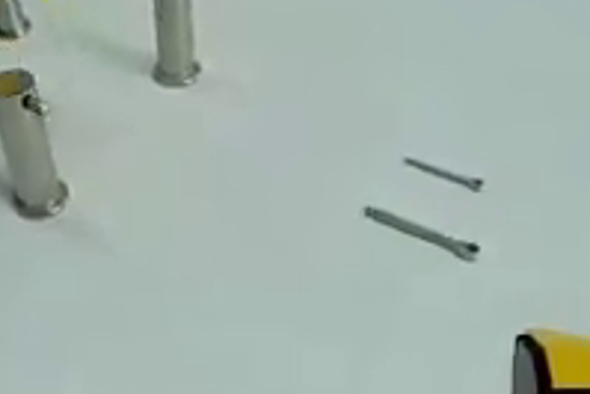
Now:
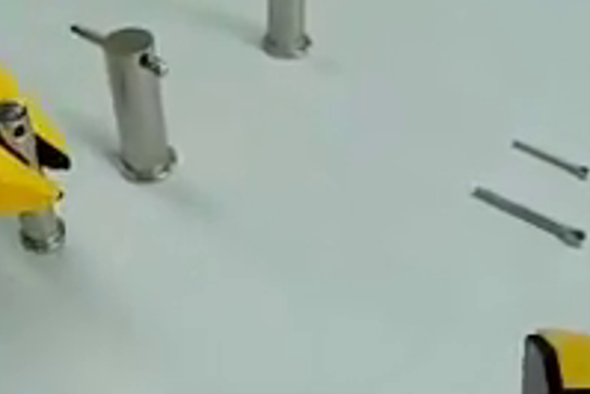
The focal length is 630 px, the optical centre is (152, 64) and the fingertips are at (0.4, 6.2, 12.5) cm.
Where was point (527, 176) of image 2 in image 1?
[419, 192]
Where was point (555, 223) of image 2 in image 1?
[448, 238]
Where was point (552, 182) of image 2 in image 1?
[445, 196]
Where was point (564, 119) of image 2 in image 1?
[464, 129]
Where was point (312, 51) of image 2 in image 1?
[203, 78]
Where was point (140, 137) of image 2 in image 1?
[30, 174]
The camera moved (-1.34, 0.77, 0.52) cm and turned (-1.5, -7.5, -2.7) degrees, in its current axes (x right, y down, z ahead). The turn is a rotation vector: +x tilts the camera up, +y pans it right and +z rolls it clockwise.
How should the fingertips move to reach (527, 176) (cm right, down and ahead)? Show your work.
Same point in image 1: (419, 192)
Lens distortion: too large to triangulate
Depth ≈ 23.4 cm
Right of the camera ≈ 16.2 cm
Down from the camera ≈ 4.8 cm
From the fingertips = (right, down, depth) - fingertips = (16.2, 4.8, 23.4) - (0.4, 6.2, 12.5) = (15.8, -1.4, 10.9) cm
Between the fingers? no
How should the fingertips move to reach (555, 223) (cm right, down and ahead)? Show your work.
Same point in image 1: (448, 238)
Lens distortion: too large to triangulate
Depth ≈ 21.0 cm
Right of the camera ≈ 16.2 cm
Down from the camera ≈ 6.4 cm
From the fingertips = (right, down, depth) - fingertips = (16.2, 6.4, 21.0) - (0.4, 6.2, 12.5) = (15.8, 0.2, 8.5) cm
Between the fingers? no
